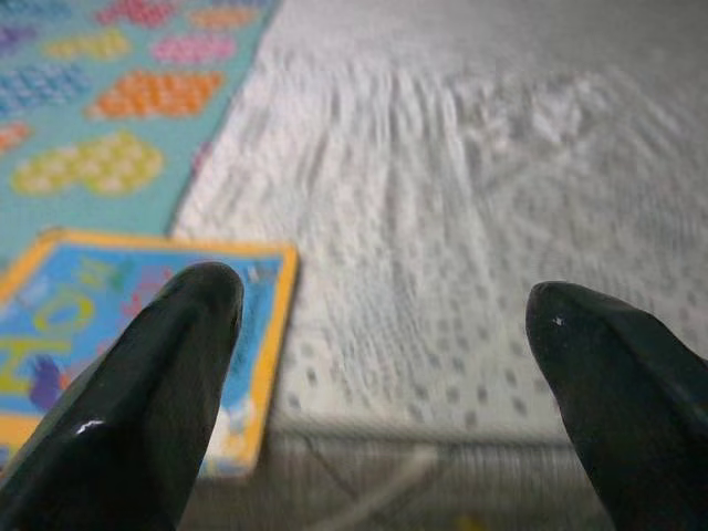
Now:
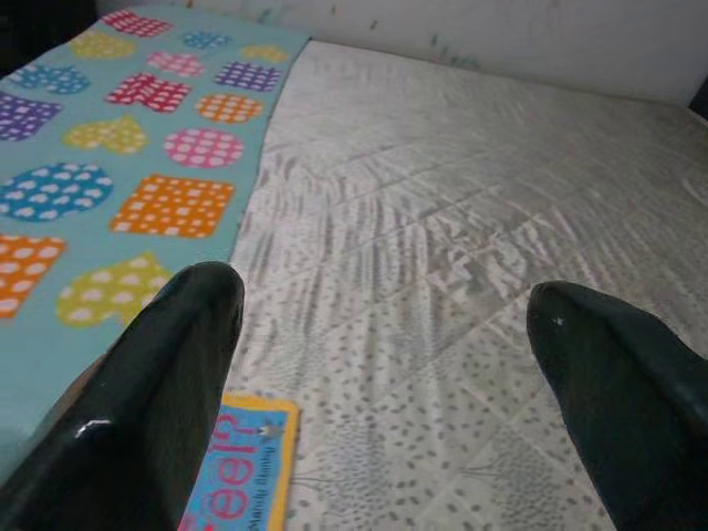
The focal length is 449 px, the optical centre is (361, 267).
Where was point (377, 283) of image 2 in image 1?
[396, 138]
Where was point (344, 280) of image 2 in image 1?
[356, 137]
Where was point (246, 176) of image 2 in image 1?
[239, 64]
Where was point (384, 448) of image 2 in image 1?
[414, 288]
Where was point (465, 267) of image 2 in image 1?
[504, 117]
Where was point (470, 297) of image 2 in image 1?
[514, 141]
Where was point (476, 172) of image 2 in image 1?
[507, 43]
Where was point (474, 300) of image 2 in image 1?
[519, 144]
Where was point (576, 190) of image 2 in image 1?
[634, 49]
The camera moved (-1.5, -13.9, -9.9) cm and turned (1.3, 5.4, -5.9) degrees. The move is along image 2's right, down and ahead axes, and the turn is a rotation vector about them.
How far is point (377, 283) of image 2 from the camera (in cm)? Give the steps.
Match in image 1: (396, 138)
Lens distortion: small
With the camera's turn undone = (396, 138) rotated by (-1.3, -5.4, 5.9) degrees = (366, 152)
Parallax in y = 152 - 283 = -131 px
Pixels from centre = 152 - 267 = -115 px
Depth = (focal length * move down - pixels from centre * move ahead) / parallax = (449 * (-13.9) - (-115) * (-9.9)) / (-131) = (-6241.1 - 1138.5) / (-131) = -7379.6 / (-131) = 56.3 cm
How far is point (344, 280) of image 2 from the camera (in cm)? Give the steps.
Match in image 1: (356, 137)
Lens distortion: small
With the camera's turn undone = (356, 137) rotated by (-1.3, -5.4, 5.9) degrees = (327, 145)
Parallax in y = 145 - 280 = -135 px
Pixels from centre = 145 - 267 = -122 px
Depth = (focal length * move down - pixels from centre * move ahead) / parallax = (449 * (-13.9) - (-122) * (-9.9)) / (-135) = (-6241.1 - 1207.8) / (-135) = -7448.9 / (-135) = 55.2 cm
